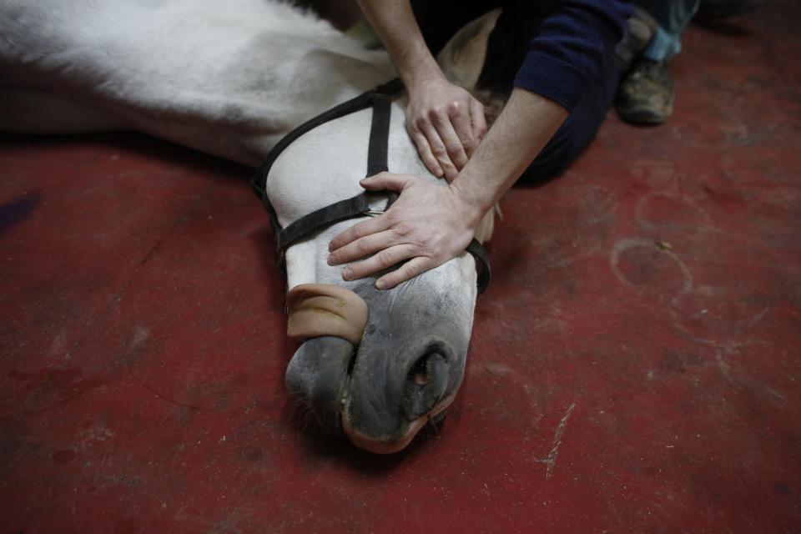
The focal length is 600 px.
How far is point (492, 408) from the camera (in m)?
0.620
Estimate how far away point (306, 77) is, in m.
0.692
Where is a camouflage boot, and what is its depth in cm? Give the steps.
Pixel: (646, 93)
Opposite edges: (636, 123), (657, 61)
Size in pixels = √((657 - 636)² + (123 - 61)²) = 65 px
True size ≈ 11.6 cm
Distance from the camera = focal length · true size / size in pixels = 600 · 11.6 / 65 = 107.1 cm
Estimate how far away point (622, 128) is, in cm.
103.7
